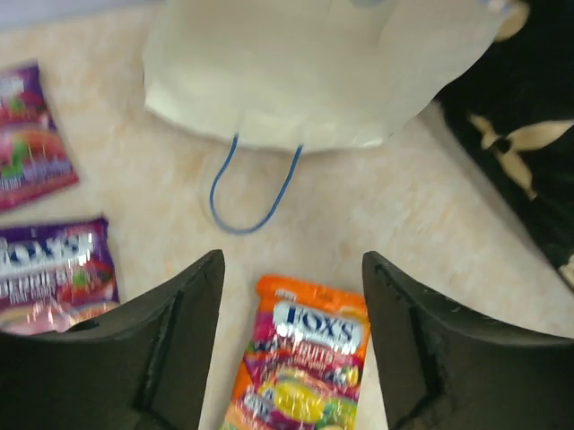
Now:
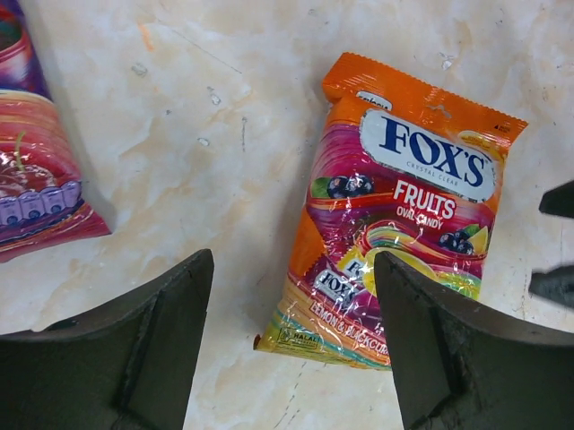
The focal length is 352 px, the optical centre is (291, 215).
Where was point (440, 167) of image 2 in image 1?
[322, 331]
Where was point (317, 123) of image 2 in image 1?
[255, 307]
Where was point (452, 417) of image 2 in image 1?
on the gripper
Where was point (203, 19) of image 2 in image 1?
[196, 257]
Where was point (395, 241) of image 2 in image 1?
[294, 377]
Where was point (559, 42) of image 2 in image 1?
[409, 247]
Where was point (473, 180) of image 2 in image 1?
[345, 337]
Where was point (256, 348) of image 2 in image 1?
out of view
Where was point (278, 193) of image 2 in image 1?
[231, 349]
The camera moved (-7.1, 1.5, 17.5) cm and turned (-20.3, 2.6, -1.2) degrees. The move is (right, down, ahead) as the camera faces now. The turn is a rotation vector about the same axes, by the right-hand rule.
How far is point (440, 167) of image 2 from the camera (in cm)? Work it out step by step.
Same point in image 1: (322, 331)
Lens distortion: small
Without the rotation = (322, 331) rotated by (20.3, -2.6, 1.2) degrees = (304, 203)
Disparity in x = 304 - 440 = -136 px
Pixels from centre = 304 - 291 = 13 px
Depth = (focal length * move right - pixels from centre * move ahead) / disparity = (352 * (-7.1) - 13 * 17.5) / (-136) = (-2499.2 - 227.5) / (-136) = -2726.7 / (-136) = 20.0 cm
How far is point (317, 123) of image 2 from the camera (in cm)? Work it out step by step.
Same point in image 1: (255, 307)
Lens distortion: small
Without the rotation = (255, 307) rotated by (20.3, -2.6, 1.2) degrees = (239, 179)
Disparity in x = 239 - 317 = -78 px
Pixels from centre = 239 - 291 = -52 px
Depth = (focal length * move right - pixels from centre * move ahead) / disparity = (352 * (-7.1) - (-52) * 17.5) / (-78) = (-2499.2 - (-910)) / (-78) = -1589.2 / (-78) = 20.4 cm
